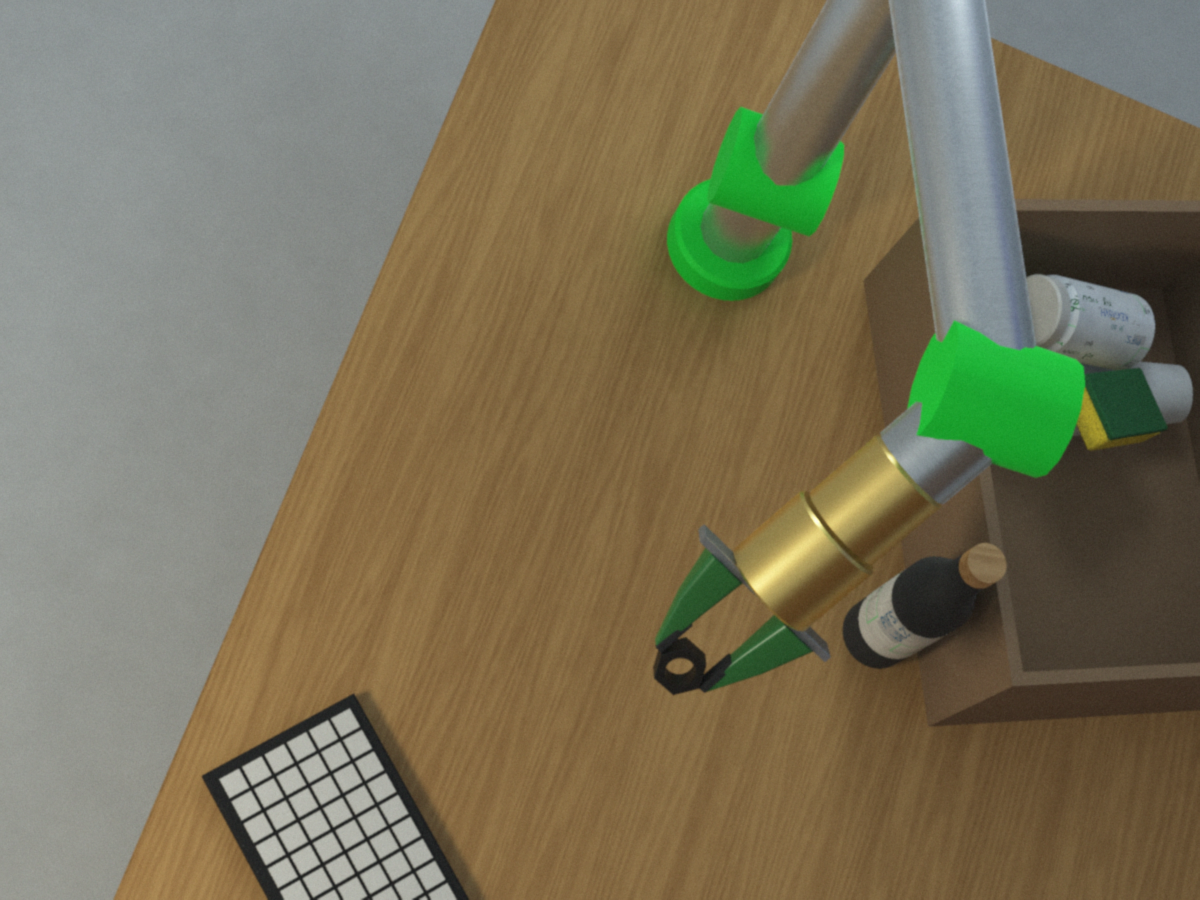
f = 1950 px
Is the camera more than 11ft away from the sponge at [1118, 410]? Answer in JSON.
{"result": false}
Is the camera more than 8ft away from the jar at [1090, 321]? Answer in JSON.
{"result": false}
Is the camera more than 3ft away from the bottle at [919, 606]? Answer in JSON.
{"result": true}
Is the camera more than 2.4ft away from the nut at [684, 679]? Answer in JSON.
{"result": true}
